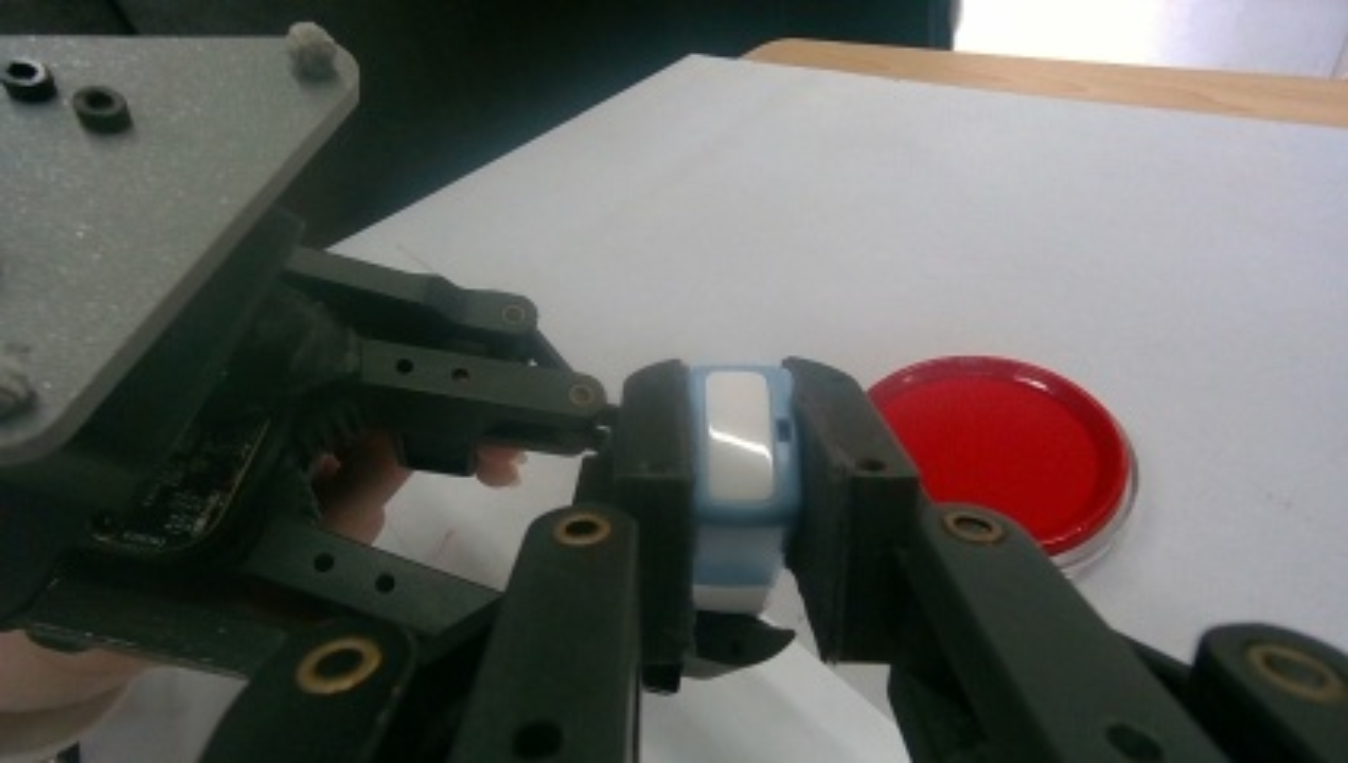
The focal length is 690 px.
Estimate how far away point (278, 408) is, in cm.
11.2
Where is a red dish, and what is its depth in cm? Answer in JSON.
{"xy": [996, 443], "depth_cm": 20.0}
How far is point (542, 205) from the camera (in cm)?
42.0
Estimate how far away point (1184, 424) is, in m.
0.203
